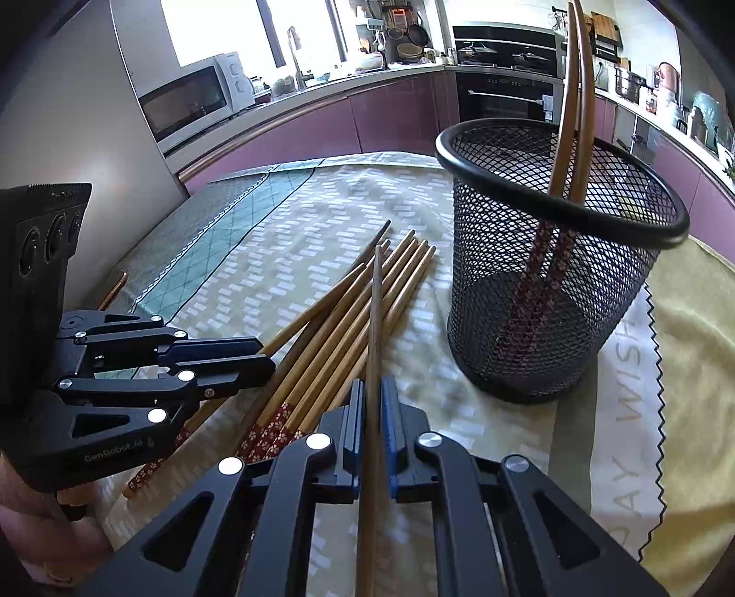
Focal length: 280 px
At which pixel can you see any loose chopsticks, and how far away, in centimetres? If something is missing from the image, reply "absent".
(349, 317), 15.3 cm
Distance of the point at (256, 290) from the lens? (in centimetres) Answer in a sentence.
The camera is 19.3 cm from the point at (256, 290).
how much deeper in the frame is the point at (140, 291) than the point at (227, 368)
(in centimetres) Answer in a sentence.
That's about 11.8 cm.
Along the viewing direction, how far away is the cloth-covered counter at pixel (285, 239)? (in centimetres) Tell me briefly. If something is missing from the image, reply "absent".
22.7 cm, roughly.
